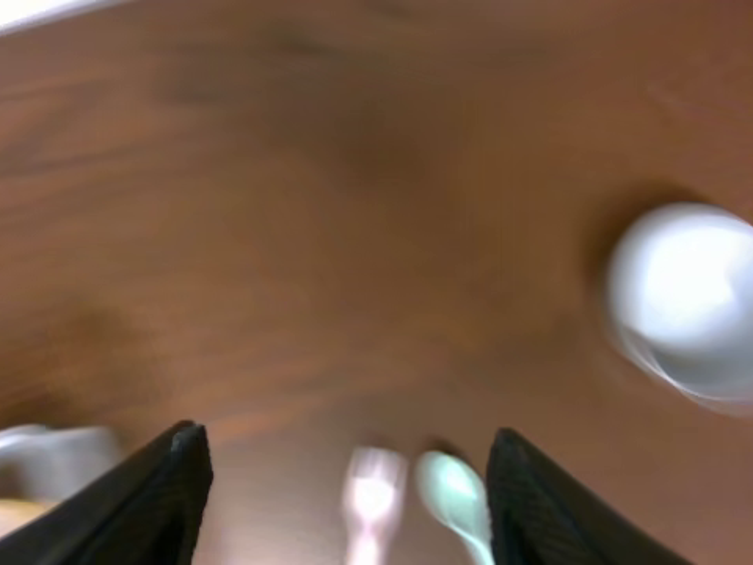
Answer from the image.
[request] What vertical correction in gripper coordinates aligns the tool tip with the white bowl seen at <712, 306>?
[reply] Down 9.8 cm
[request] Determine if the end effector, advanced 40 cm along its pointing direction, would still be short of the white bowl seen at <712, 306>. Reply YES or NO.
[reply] NO
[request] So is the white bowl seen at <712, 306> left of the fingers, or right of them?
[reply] Right
